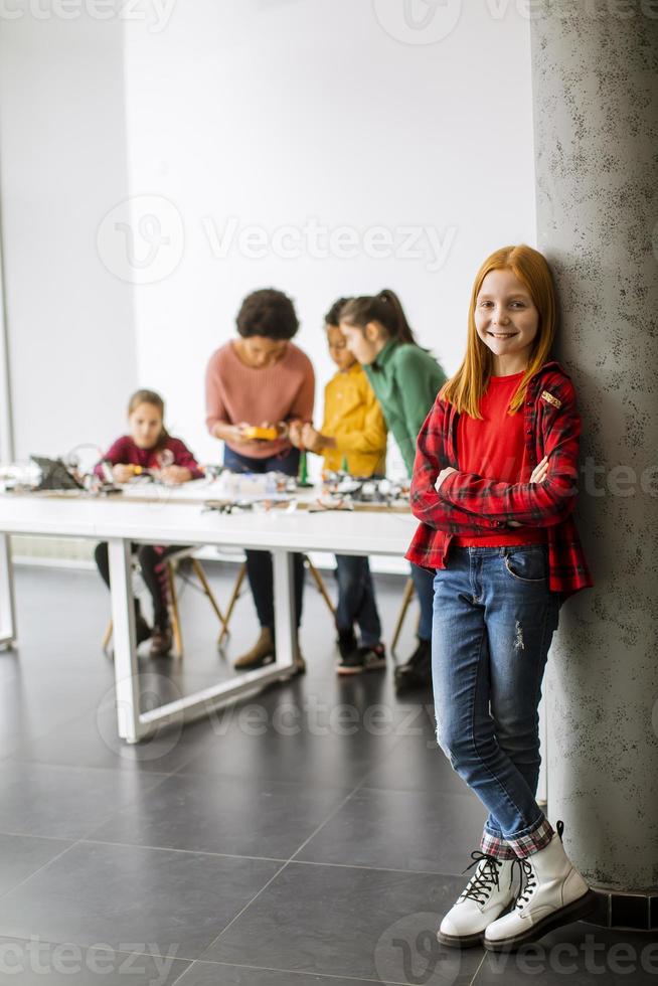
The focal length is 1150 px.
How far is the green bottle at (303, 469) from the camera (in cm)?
455.9
